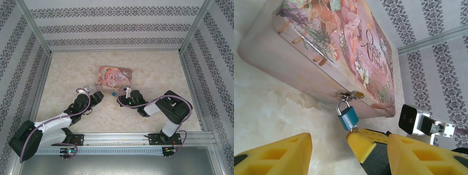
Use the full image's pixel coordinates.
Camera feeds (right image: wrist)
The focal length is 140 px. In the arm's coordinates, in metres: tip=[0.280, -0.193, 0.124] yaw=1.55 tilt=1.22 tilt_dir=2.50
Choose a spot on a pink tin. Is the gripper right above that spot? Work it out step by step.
Pink tin: pixel (325, 47)
Going straight down, the gripper lands at: (261, 143)
Offset right in the image: about -0.008 m (measured in the arm's xy plane; from this camera angle, the point appears right of the landing spot)
Offset up in the image: about 0.081 m
Image right, in the arm's axes = (cos(yaw), sin(yaw)) = (cos(1.55), sin(1.55)) = (0.021, 1.000)
Image up, in the arm's axes = (-sin(yaw), cos(yaw)) = (-1.000, 0.021)
Move = offset right * image right + offset up * image up = -0.008 * (0.021, 1.000) + 0.081 * (-1.000, 0.021) = (-0.081, -0.006) m
New position = tip + move = (0.280, -0.193) + (-0.081, -0.006) = (0.199, -0.199) m
Length of the move = sqrt((-0.081)^2 + (-0.006)^2) = 0.081 m
Lined up (within 0.02 m)? 0.081 >= 0.02, so no
